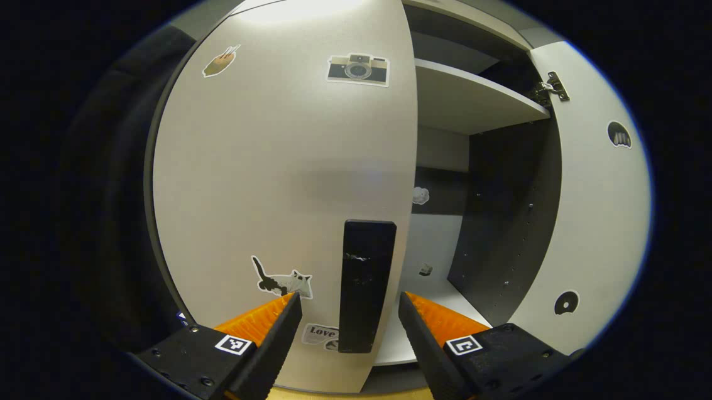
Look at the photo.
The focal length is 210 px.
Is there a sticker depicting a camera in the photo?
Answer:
Yes, there is.
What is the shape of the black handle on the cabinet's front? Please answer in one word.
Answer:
Rectangular
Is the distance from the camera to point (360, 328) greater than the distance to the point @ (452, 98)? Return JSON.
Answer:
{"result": false}
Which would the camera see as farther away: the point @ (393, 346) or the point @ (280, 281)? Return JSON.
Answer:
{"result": "point @ (393, 346)"}
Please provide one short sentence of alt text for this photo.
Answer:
A gripper is positioned in front of a pale cabinet decorated with stickers, with one door standing open.
